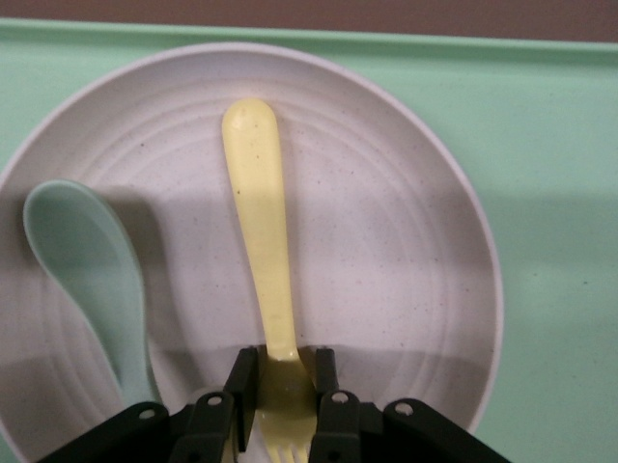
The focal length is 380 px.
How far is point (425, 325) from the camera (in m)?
0.16
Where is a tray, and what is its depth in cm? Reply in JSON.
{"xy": [524, 111], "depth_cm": 15.6}
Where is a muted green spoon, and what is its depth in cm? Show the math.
Position in the image: (78, 240)
Endpoints: (44, 183), (148, 354)
Span in pixels = √((148 − 44)² + (354 − 183)²) = 200 px
Real span ≈ 7.7 cm
Distance from the camera = focal length × real span / span in pixels = 380 × 7.7 / 200 = 14.6 cm
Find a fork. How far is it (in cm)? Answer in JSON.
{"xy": [286, 393], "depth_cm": 14.5}
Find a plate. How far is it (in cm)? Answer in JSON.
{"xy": [398, 284], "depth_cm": 16.1}
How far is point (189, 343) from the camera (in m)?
0.16
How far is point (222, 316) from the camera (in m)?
0.16
